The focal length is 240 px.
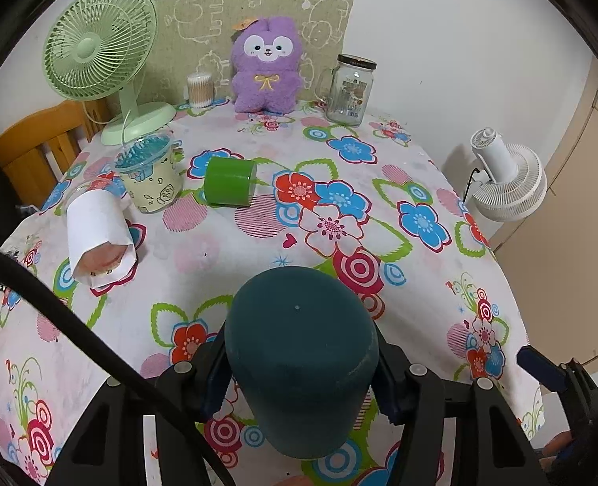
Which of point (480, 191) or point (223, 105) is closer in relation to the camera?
point (223, 105)

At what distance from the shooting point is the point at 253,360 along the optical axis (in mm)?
69

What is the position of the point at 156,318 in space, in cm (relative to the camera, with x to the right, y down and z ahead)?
(-12.1, 6.2, 17.4)

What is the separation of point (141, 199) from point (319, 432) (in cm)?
26.2

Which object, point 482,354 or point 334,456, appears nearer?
point 334,456

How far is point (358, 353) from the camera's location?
0.236 feet

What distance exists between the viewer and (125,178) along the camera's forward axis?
195mm

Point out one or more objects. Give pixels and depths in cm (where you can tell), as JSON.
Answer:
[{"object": "green desk fan", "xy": [101, 57]}, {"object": "lidded glass jar", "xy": [350, 90]}, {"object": "green cup", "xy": [229, 181], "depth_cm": 22.8}, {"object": "tabletop", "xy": [224, 250], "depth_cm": 22.4}, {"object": "dark teal cup", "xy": [299, 361], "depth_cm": 6.8}, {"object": "tilted white paper-wrapped cup", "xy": [97, 229], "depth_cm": 15.1}]

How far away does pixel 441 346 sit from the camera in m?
0.186

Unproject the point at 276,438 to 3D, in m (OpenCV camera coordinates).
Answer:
(-0.011, 0.094, 0.089)

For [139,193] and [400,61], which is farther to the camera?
[400,61]

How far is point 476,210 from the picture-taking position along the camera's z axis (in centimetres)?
91.1

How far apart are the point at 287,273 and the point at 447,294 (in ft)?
0.694

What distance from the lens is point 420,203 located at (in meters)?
0.314

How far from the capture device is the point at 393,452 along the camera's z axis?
0.126m

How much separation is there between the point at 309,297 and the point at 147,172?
21.0 cm

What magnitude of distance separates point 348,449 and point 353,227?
21.8 centimetres

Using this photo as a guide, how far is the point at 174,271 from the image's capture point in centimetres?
20.3
